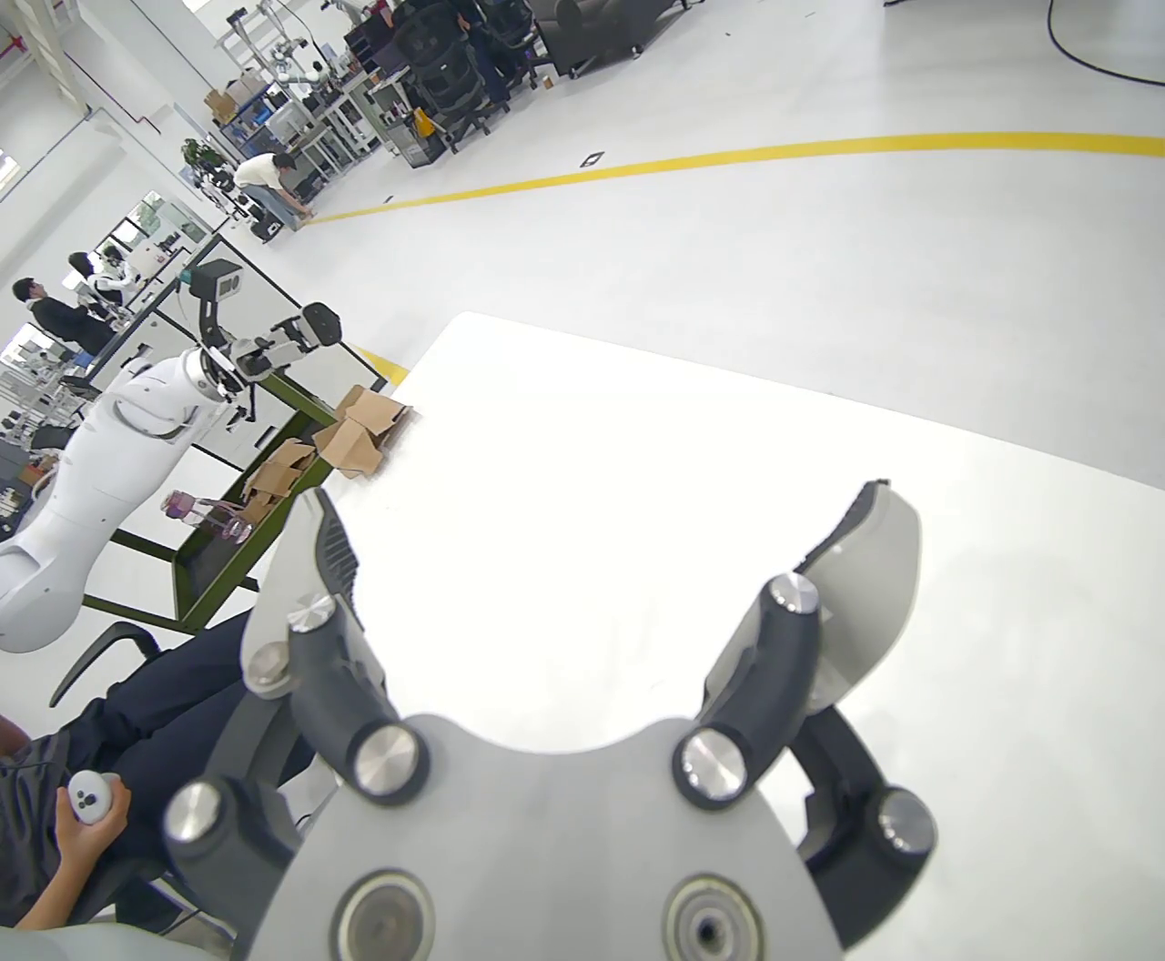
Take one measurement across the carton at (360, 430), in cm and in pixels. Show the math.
Real size ≈ 13.7 cm
Edge pixels: (334, 467), (385, 396)
Size in pixels = √((385 - 334)² + (467 - 396)²) = 87 px
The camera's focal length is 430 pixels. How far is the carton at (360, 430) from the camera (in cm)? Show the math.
Depth = focal length × real size / size in pixels = 430 × 13.7 / 87 = 67.7 cm
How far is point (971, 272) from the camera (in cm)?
103.9
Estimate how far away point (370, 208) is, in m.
3.424
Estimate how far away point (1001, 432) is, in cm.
83.1
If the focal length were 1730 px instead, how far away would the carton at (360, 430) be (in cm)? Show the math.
Depth = focal length × real size / size in pixels = 1730 × 13.7 / 87 = 272.4 cm
